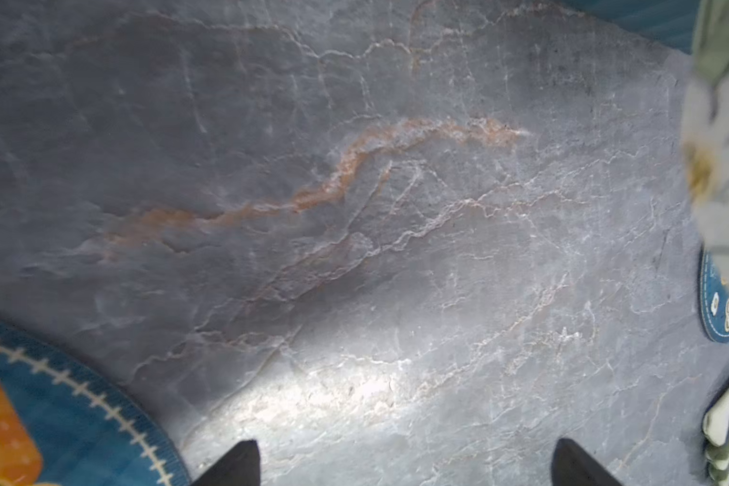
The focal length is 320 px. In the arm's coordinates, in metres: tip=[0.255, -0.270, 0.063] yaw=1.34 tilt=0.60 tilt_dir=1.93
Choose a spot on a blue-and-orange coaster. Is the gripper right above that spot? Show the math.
Blue-and-orange coaster: pixel (57, 467)
Going straight down, the gripper lands at: (342, 391)
Error right in the image ~ -0.087 m
Error up in the image ~ 0.000 m
Image right, in the arm's axes = (cos(yaw), sin(yaw)) = (cos(1.34), sin(1.34)) = (0.229, 0.973)
Image up, in the arm's axes = (-sin(yaw), cos(yaw)) = (-0.973, 0.229)
Move = error right * image right + error up * image up = -0.087 * (0.229, 0.973) + 0.000 * (-0.973, 0.229) = (-0.020, -0.085) m
Target = tip + move = (0.255, -0.270) + (-0.020, -0.085) = (0.235, -0.355) m
Length of the move = sqrt((-0.020)**2 + (-0.085)**2) = 0.087 m
Lined up (within 0.02 m)? 0.087 >= 0.02, so no
